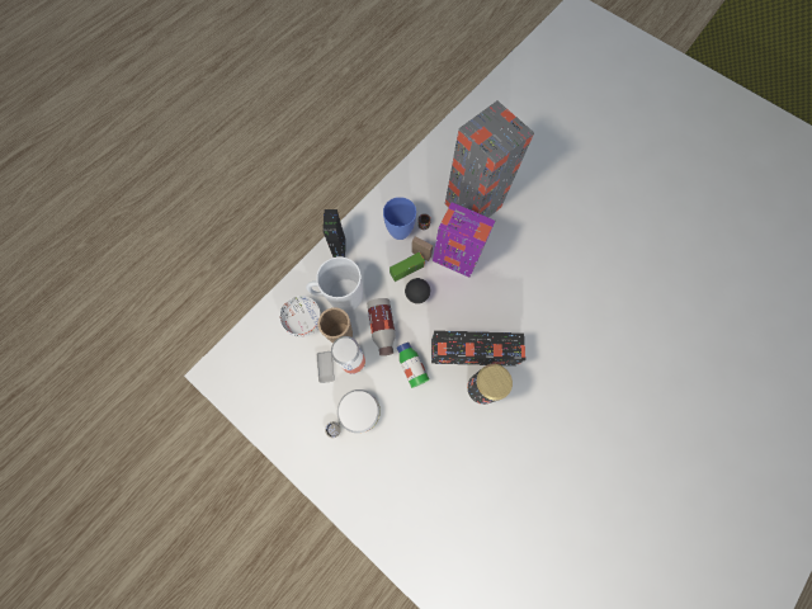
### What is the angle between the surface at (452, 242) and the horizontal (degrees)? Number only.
90

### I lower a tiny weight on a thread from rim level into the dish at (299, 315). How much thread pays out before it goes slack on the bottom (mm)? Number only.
30

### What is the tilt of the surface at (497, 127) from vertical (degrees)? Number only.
90

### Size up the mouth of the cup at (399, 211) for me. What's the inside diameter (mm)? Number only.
70

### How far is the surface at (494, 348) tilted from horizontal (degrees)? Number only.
0

